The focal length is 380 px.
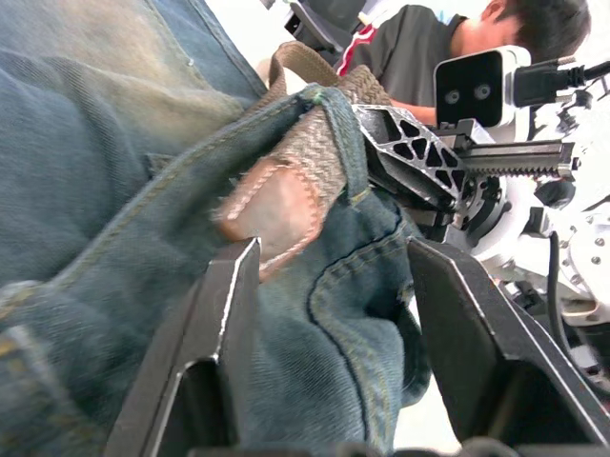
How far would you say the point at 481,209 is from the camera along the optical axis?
0.186 meters

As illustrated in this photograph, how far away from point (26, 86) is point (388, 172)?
0.138 meters

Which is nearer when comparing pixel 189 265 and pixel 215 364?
pixel 215 364

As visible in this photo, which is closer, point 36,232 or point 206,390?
point 206,390

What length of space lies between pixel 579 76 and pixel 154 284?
20.6cm

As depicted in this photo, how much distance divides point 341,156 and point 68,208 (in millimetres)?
89

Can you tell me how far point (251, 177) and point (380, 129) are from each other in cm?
6.1

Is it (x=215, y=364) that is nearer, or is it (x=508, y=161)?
(x=215, y=364)

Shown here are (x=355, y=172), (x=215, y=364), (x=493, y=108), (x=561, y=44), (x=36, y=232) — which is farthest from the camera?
(x=561, y=44)

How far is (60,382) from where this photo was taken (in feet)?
0.262

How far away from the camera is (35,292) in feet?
0.292

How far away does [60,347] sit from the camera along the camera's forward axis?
8.3 cm

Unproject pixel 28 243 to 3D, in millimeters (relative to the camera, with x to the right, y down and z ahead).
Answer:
(-74, 5, 100)

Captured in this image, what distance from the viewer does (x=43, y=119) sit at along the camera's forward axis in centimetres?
13.1

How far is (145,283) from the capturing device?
11.3cm

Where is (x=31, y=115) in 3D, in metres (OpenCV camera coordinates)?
(-0.094, -0.038, 0.129)

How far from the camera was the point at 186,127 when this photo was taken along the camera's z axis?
19.2 centimetres

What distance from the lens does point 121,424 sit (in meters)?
0.052

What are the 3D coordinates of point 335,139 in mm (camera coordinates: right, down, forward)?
(10, -29, 128)

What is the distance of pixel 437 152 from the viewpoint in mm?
159

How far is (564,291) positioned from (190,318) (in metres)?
0.260

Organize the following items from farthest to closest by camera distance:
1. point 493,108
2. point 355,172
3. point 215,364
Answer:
1. point 493,108
2. point 355,172
3. point 215,364
